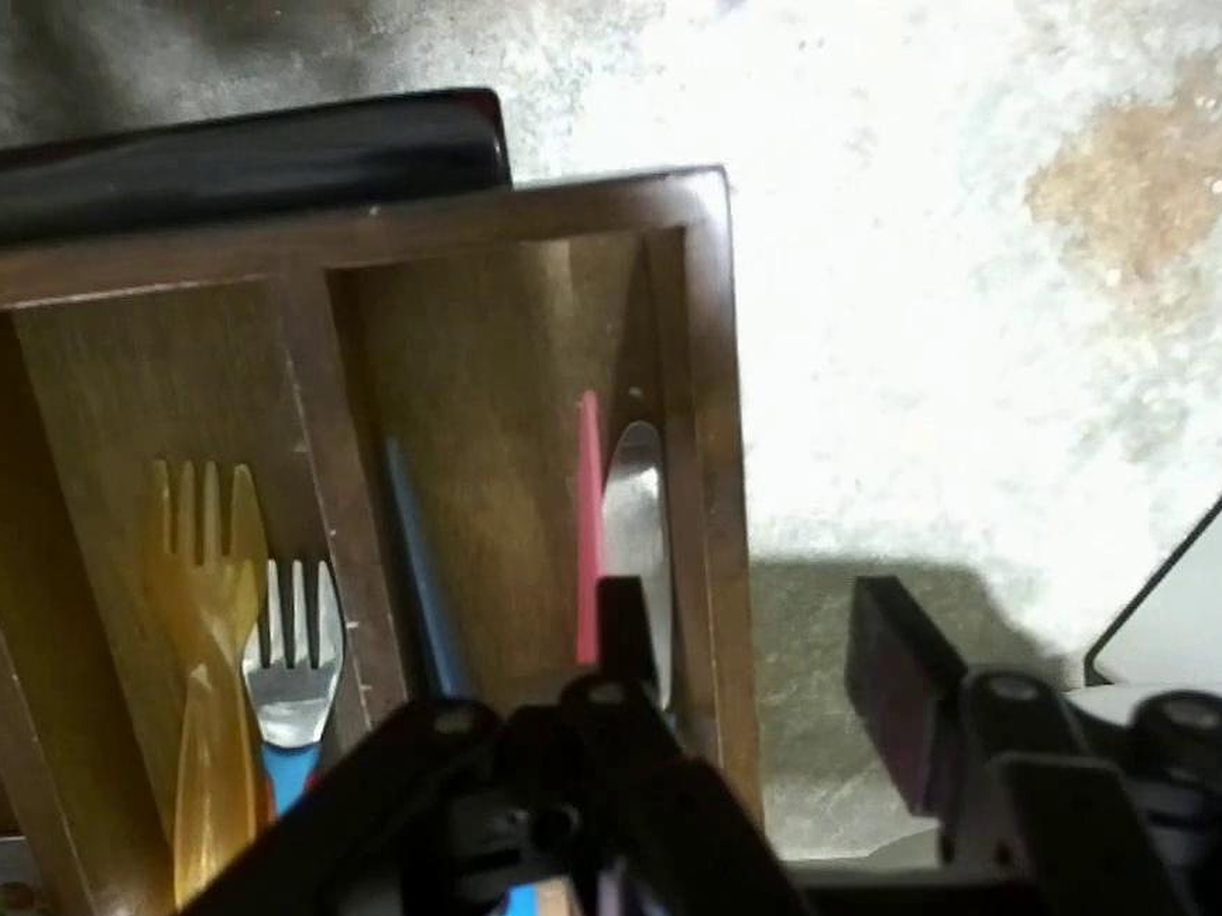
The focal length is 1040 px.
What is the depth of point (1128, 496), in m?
0.997
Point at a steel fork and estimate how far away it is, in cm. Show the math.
Position in the image: (295, 697)
Opposite edges: (242, 674), (333, 697)
Size in pixels = √((333 − 242)² + (697 − 674)²) = 94 px
Physical size ≈ 2.1 cm
Depth = focal length × physical size ÷ size in pixels = 1040 × 2.1 ÷ 94 = 23.2 cm
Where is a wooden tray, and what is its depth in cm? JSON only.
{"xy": [709, 312], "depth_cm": 18.0}
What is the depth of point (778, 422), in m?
0.941
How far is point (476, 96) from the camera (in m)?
0.209
